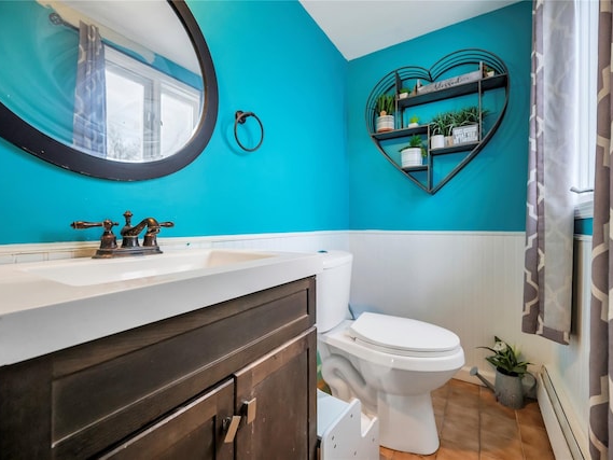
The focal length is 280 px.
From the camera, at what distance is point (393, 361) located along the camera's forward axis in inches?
42.7

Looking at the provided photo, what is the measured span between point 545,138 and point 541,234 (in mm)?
400

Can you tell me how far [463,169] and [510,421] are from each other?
4.40 feet

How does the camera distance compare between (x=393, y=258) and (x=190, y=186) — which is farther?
(x=393, y=258)

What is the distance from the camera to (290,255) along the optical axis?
747mm

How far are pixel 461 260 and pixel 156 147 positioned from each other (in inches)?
66.5

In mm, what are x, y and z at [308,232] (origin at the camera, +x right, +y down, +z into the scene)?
(16, 12, 1640)

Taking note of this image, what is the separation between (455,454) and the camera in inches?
44.6

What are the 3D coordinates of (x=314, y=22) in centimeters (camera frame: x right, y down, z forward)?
(5, -128, 173)

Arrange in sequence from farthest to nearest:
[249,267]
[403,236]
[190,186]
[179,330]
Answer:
[403,236] → [190,186] → [249,267] → [179,330]

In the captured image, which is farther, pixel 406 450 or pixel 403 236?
pixel 403 236

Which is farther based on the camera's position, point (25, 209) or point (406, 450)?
point (406, 450)

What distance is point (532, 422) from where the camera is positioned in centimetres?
129

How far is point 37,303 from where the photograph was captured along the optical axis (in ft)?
0.99

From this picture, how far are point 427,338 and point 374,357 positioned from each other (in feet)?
0.78

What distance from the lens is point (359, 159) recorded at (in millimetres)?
2082

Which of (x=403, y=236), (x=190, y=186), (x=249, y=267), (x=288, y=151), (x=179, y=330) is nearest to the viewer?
(x=179, y=330)

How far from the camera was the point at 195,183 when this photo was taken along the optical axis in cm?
103

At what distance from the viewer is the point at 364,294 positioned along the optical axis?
201 centimetres

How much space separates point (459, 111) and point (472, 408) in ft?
5.48

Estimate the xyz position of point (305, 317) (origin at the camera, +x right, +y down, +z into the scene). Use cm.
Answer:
(0, 23, 73)

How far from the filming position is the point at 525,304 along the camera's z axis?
123 cm

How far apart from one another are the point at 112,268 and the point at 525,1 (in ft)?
7.70
